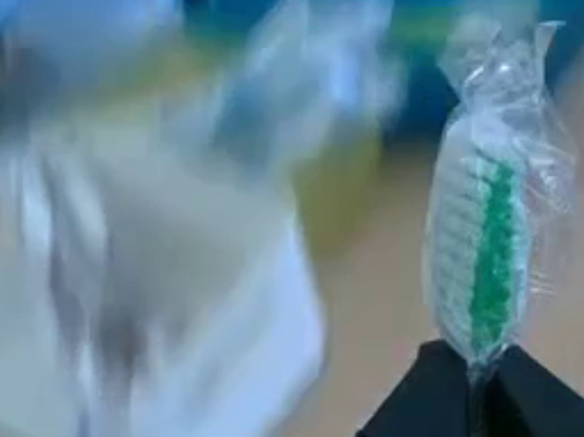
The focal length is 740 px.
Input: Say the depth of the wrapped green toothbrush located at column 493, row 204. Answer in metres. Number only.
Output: 0.094
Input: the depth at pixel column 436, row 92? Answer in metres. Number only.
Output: 0.419
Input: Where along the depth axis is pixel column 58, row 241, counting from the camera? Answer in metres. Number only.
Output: 0.380
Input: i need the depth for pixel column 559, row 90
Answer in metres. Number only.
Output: 0.459
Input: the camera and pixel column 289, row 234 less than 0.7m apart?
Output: Yes
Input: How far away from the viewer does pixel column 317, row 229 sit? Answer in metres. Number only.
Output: 0.410
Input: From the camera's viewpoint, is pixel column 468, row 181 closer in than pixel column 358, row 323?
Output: Yes
